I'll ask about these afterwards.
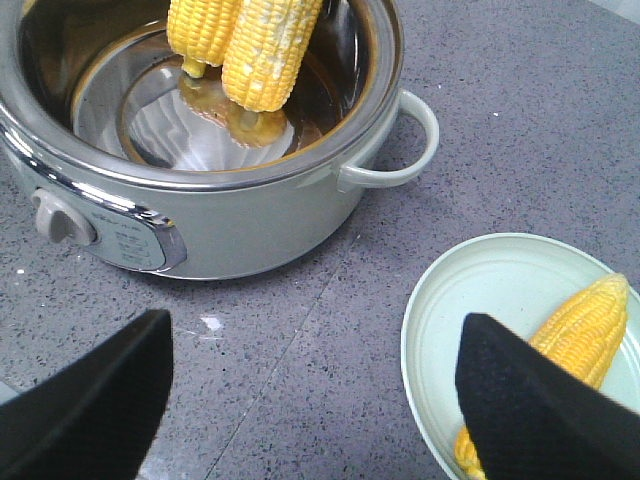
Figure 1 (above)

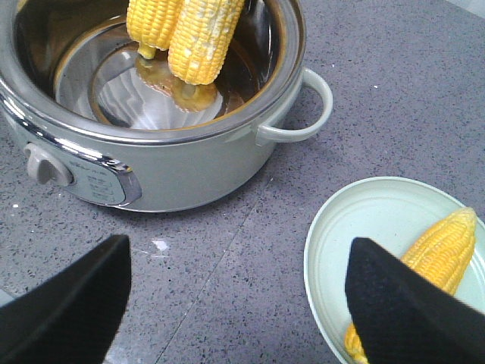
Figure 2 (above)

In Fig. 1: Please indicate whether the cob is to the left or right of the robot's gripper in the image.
Left
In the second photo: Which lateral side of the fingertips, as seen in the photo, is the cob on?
Left
